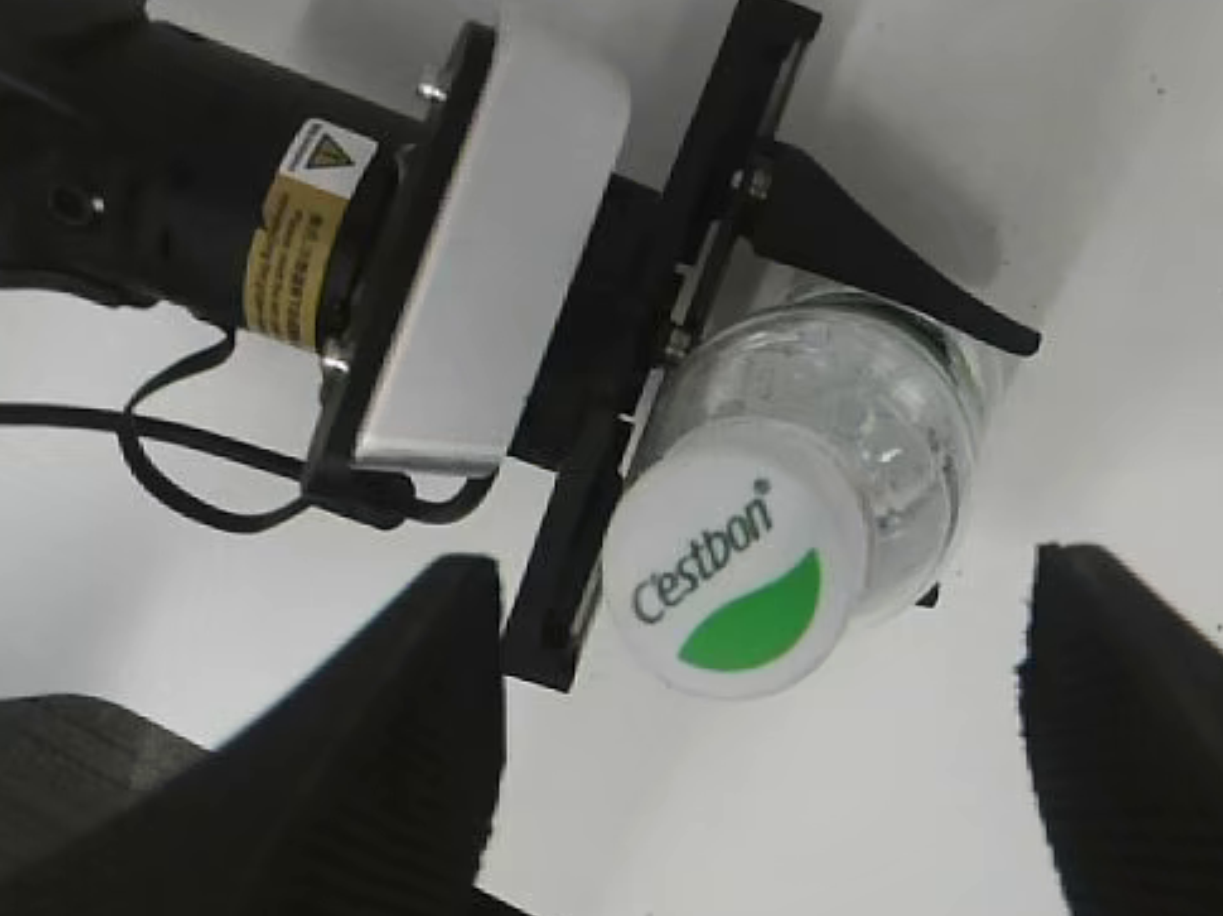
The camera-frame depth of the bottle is 148 millimeters.
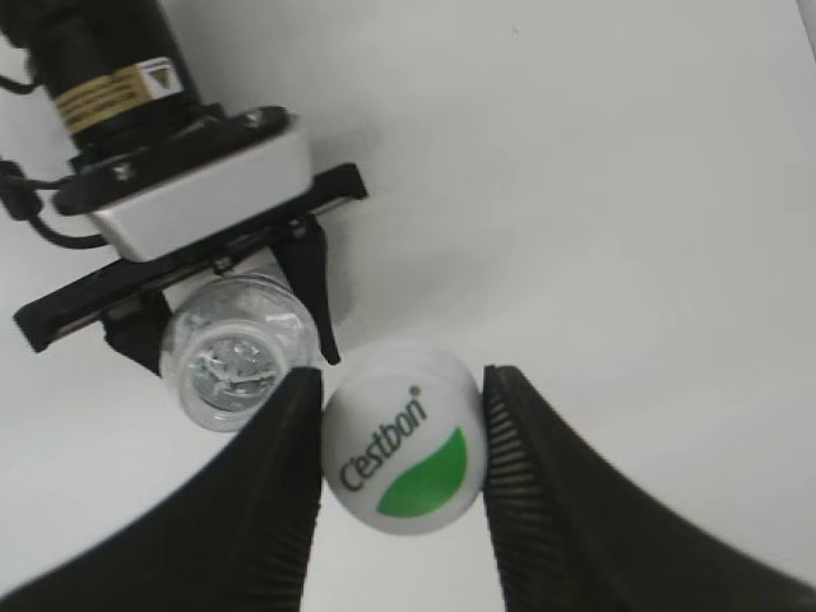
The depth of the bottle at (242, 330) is 179 millimeters.
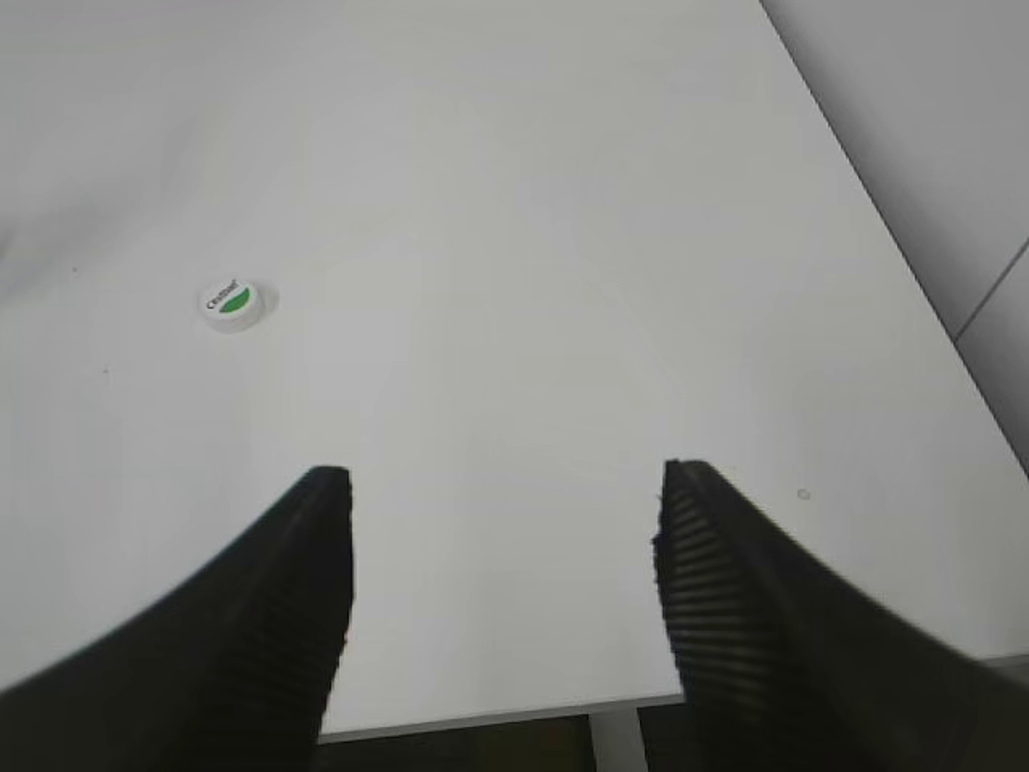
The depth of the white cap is 436 millimeters.
